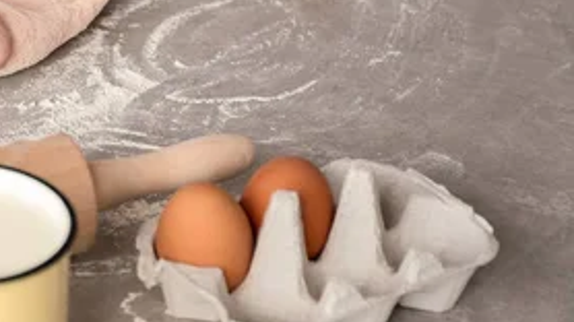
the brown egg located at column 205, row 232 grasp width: 4.7 centimeters
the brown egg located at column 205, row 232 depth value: 104.0 centimeters
